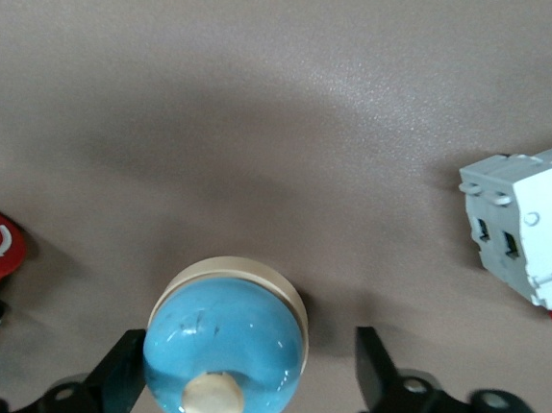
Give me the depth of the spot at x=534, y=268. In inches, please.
4.4 inches
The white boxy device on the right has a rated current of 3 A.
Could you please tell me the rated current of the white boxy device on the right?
The rated current of the white boxy device is 3 A.
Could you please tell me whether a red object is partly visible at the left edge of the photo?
Yes, a red object is partly visible at the left edge.
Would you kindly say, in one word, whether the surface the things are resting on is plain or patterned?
Plain
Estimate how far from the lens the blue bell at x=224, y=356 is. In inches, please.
4.7 inches
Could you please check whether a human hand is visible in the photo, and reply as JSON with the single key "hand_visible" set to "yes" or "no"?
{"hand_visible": "no"}
